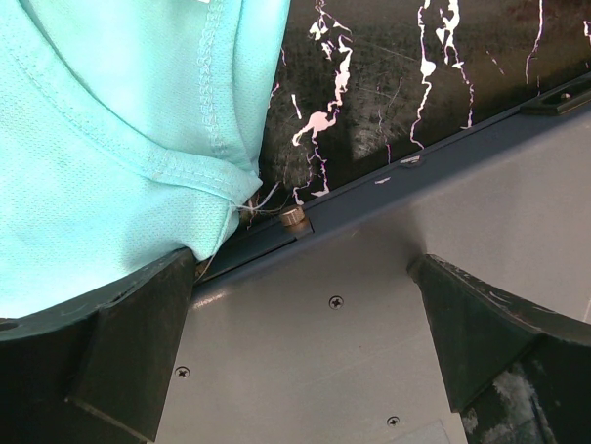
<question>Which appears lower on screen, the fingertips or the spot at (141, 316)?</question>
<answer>The spot at (141, 316).</answer>
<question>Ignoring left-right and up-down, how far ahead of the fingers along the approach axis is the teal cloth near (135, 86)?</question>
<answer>About 47 millimeters.</answer>
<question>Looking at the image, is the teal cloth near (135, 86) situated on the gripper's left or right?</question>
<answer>Left.</answer>
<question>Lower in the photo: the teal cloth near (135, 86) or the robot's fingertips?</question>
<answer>The robot's fingertips.</answer>
